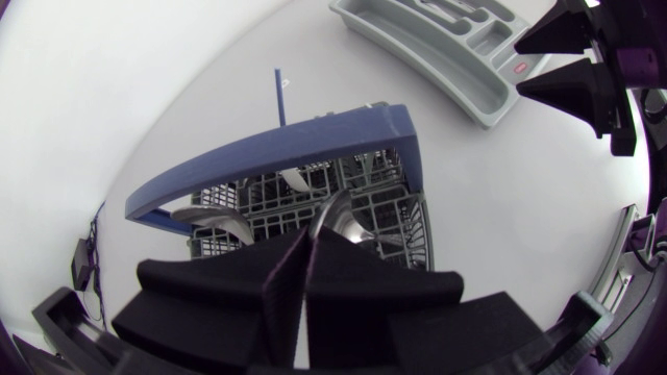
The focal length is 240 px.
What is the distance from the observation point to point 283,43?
17.85 inches

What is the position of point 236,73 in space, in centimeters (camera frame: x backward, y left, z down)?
(-46.9, 19.5, -21.5)

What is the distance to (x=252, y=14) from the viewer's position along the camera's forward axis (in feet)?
1.654

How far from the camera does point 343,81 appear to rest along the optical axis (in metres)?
0.367

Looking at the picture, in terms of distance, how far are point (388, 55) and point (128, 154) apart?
0.729 meters

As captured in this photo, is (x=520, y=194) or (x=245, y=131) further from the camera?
(x=245, y=131)

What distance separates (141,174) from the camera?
1.578 feet

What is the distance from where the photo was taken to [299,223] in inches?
7.14

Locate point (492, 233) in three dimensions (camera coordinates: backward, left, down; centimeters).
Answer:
(-22.8, -20.6, 7.8)

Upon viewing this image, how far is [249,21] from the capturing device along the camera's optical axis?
51.6 cm

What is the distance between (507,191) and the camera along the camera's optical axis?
236 mm

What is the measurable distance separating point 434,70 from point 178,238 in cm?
50.7

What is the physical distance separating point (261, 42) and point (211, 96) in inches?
6.76

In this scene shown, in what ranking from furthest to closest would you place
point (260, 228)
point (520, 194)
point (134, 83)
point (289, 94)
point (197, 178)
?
1. point (134, 83)
2. point (289, 94)
3. point (520, 194)
4. point (260, 228)
5. point (197, 178)

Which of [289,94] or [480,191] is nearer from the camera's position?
[480,191]

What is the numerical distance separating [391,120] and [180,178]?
0.340 ft

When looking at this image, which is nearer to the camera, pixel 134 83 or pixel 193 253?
pixel 193 253

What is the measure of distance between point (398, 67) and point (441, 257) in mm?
290

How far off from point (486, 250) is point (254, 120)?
40.6 cm

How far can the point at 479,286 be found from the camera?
212 mm

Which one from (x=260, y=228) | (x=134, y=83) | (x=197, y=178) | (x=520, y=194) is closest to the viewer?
(x=197, y=178)

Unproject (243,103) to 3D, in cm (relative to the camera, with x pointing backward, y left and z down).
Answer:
(-42.4, 15.5, -12.8)

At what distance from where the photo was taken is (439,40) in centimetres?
30.7
